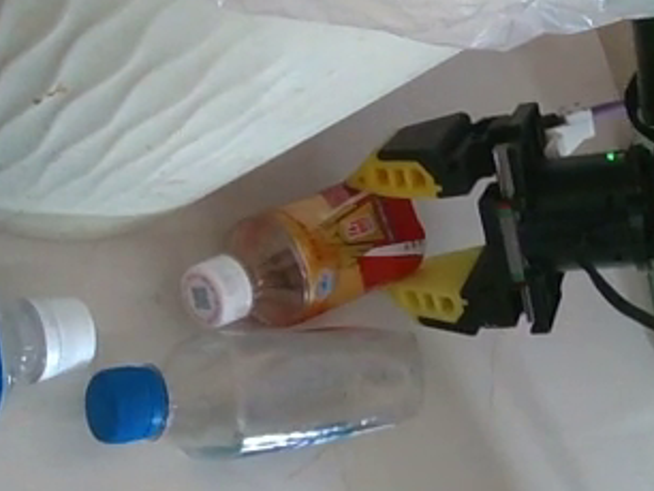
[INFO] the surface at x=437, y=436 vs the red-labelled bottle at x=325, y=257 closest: The red-labelled bottle at x=325, y=257.
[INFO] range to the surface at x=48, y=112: 0.276 meters.
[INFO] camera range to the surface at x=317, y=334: 0.398 meters.
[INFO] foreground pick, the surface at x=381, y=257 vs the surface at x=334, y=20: The surface at x=334, y=20.
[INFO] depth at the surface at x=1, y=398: 0.298 meters.
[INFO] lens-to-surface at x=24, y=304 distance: 0.323 meters.
